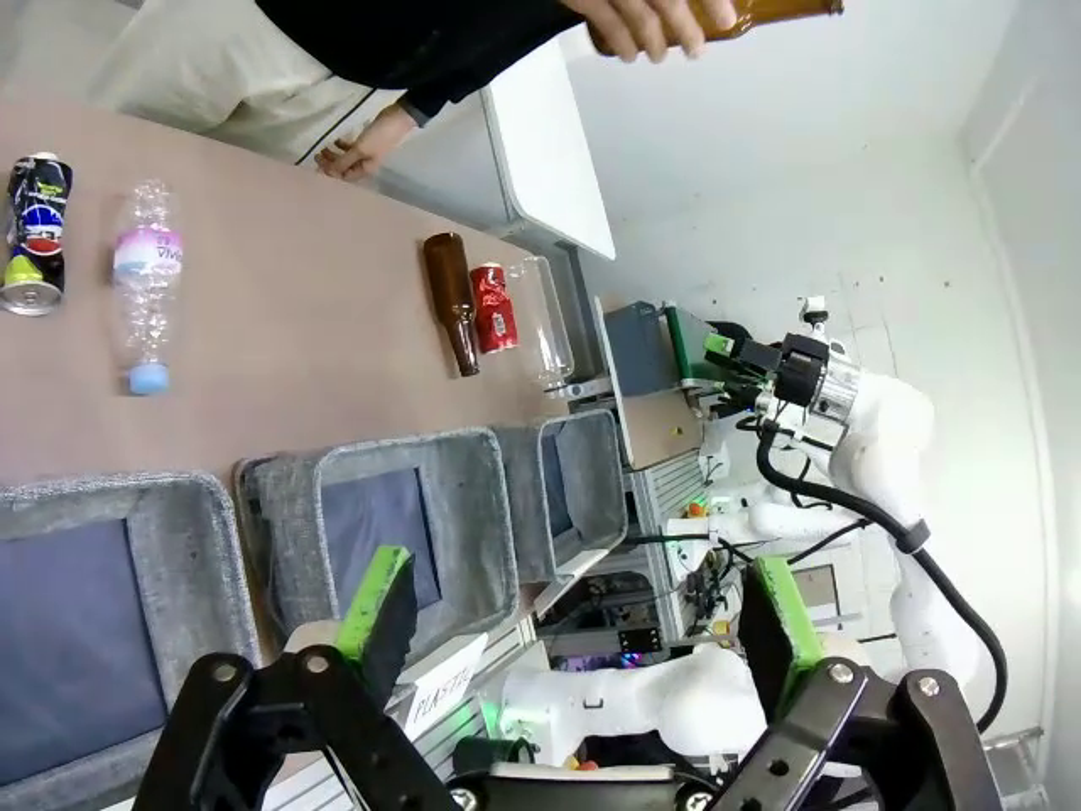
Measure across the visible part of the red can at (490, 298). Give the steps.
Actual size: about 12.9 cm
Endpoints: (484, 266), (500, 350)
Apparent size = sqrt((500 - 484)^2 + (350 - 266)^2) = 86 px
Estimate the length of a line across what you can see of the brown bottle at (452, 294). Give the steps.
Actual size: about 19.9 cm
Endpoints: (440, 233), (468, 376)
Apparent size = sqrt((468 - 440)^2 + (376 - 233)^2) = 146 px
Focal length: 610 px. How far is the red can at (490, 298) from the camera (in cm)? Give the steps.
Distance = focal length * actual size / apparent size = 610 * 12.9 / 86 = 91.5 cm
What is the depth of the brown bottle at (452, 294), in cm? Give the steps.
Distance = focal length * actual size / apparent size = 610 * 19.9 / 146 = 83.1 cm
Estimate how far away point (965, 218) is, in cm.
287.1
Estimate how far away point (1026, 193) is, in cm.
230.1
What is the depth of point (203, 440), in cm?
46.7
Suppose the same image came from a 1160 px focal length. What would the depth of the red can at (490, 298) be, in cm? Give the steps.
Distance = focal length * actual size / apparent size = 1160 * 12.9 / 86 = 174.0 cm
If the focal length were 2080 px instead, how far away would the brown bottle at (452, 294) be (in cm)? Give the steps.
Distance = focal length * actual size / apparent size = 2080 * 19.9 / 146 = 283.5 cm
